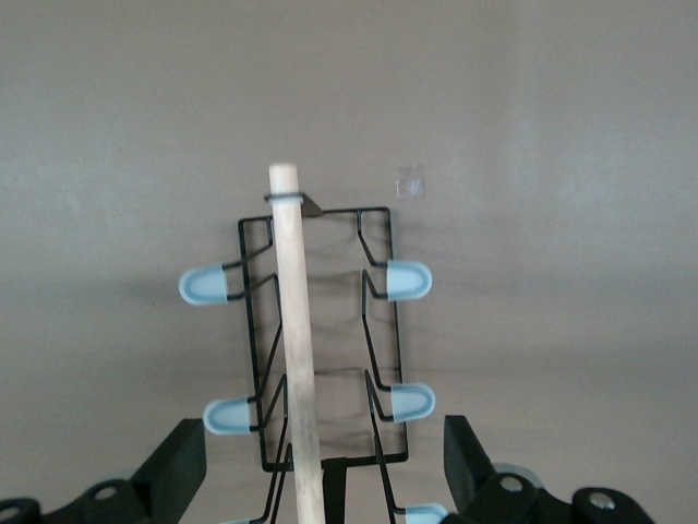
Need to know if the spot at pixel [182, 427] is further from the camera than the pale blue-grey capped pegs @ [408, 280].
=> nope
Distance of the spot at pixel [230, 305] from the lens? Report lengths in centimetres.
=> 37.5
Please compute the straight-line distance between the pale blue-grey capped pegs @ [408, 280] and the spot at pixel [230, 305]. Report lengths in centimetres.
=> 20.4
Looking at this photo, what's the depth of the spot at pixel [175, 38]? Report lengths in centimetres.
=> 35.7
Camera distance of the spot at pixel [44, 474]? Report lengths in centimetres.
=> 38.6
